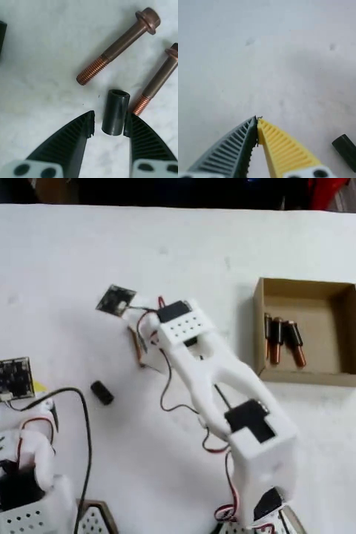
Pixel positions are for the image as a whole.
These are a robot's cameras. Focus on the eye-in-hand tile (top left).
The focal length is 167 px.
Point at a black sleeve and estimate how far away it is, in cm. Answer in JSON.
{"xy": [115, 111], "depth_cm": 13.1}
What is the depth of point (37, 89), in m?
0.138
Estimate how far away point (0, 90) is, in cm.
13.6
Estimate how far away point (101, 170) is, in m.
0.167
